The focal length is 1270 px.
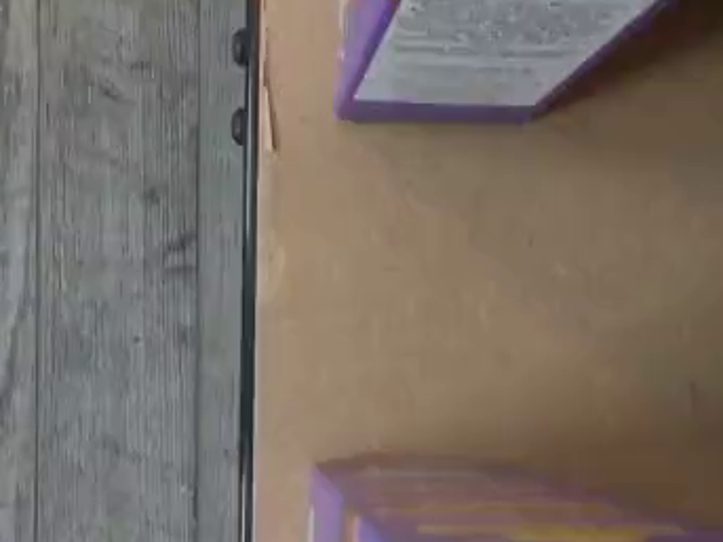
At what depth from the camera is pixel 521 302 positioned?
0.313m

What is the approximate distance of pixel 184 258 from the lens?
37.5cm

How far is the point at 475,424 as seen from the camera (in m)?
0.310

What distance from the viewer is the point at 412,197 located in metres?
0.312

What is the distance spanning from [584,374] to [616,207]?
0.135ft

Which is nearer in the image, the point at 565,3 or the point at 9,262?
the point at 565,3

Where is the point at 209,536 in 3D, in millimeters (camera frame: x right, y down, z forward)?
(-45, 79, 370)

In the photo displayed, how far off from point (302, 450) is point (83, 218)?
112 mm

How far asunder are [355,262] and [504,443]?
0.057m

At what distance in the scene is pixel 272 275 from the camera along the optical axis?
1.013ft

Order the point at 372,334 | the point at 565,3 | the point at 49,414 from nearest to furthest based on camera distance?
1. the point at 565,3
2. the point at 372,334
3. the point at 49,414

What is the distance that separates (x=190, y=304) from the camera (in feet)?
1.229

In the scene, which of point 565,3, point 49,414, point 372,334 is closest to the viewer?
point 565,3

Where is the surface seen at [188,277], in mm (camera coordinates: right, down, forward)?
(-51, 2, 375)

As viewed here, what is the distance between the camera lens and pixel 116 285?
37.2 centimetres

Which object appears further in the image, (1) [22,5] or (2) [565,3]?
(1) [22,5]

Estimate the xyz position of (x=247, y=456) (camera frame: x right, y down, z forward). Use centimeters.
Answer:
(-2.8, 4.6, 31.0)

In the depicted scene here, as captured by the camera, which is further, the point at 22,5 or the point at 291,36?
the point at 22,5

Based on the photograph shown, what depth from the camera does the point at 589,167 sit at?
0.317 meters

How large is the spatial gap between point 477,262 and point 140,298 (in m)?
0.112

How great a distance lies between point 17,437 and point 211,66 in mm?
124

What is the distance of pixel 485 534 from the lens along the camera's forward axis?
167 millimetres

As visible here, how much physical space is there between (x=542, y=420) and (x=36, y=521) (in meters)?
0.153
